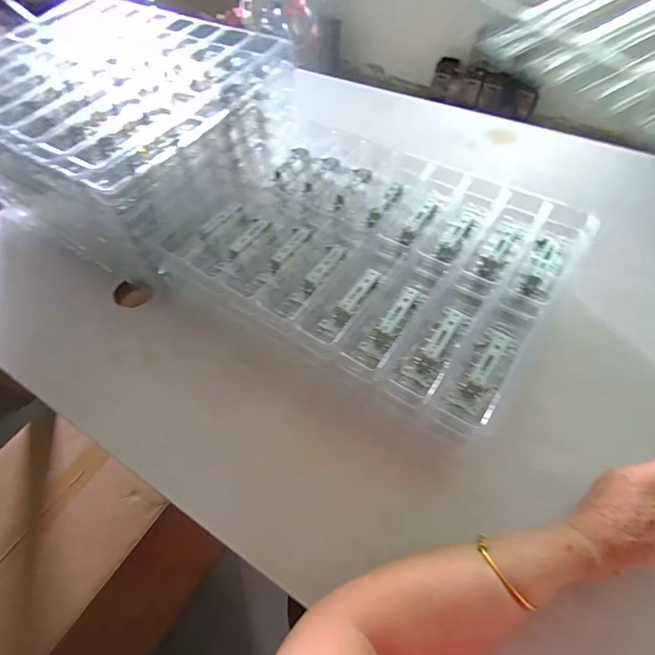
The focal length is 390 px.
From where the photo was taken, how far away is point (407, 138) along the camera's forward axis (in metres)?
0.83

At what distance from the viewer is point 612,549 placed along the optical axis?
319 mm

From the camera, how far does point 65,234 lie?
0.59 m

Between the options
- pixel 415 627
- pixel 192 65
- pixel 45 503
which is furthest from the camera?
pixel 45 503

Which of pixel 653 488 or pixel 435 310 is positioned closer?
pixel 653 488

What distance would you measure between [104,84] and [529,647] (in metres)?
0.82

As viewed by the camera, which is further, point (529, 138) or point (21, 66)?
point (529, 138)

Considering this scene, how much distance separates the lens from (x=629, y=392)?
478 millimetres

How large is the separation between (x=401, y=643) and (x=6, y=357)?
2.056ft

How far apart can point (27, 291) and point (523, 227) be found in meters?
0.78

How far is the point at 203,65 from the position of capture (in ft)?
1.93

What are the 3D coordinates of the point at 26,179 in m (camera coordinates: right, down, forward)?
(-0.406, -0.194, 0.524)

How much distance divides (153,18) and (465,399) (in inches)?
28.69

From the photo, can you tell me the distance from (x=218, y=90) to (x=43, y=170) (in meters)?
0.24

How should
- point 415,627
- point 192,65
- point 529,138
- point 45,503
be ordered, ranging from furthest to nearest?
point 529,138
point 45,503
point 192,65
point 415,627

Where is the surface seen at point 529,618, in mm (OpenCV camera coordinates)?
(172, 251, 320)

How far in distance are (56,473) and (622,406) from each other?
0.90 m

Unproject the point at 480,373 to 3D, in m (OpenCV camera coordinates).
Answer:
(0.146, 0.048, 0.385)

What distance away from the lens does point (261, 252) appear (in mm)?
507

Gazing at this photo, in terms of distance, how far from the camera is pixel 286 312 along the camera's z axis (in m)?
0.46

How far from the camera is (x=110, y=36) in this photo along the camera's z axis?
2.063 feet

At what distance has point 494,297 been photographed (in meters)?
0.44

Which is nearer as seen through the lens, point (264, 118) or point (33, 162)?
point (33, 162)
